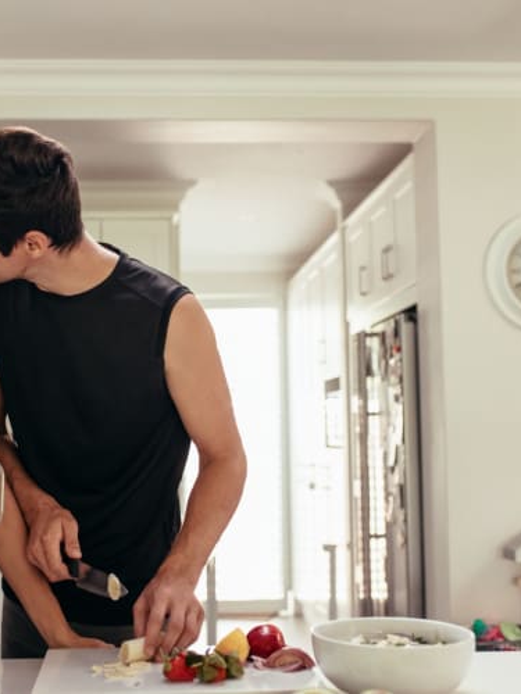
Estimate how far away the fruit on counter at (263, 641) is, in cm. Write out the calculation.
Endpoints: (247, 641), (285, 641)
Actual size ≈ 4.9 cm
Apparent size = 285 - 247 = 38 px
Focal length ≈ 990 px
Depth = focal length · actual size / apparent size = 990 · 4.9 / 38 = 127.7 cm
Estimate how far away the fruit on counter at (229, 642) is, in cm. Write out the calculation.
Endpoints: (214, 646), (249, 646)
Actual size ≈ 4.4 cm
Apparent size = 249 - 214 = 35 px
Depth = focal length · actual size / apparent size = 990 · 4.4 / 35 = 124.5 cm
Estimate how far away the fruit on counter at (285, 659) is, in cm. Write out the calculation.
Endpoints: (261, 662), (314, 662)
Actual size ≈ 6.7 cm
Apparent size = 314 - 261 = 53 px
Depth = focal length · actual size / apparent size = 990 · 6.7 / 53 = 125.2 cm
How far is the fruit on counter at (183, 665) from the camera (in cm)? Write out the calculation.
Endpoints: (162, 669), (197, 669)
Actual size ≈ 4.1 cm
Apparent size = 197 - 162 = 35 px
Depth = focal length · actual size / apparent size = 990 · 4.1 / 35 = 116.0 cm
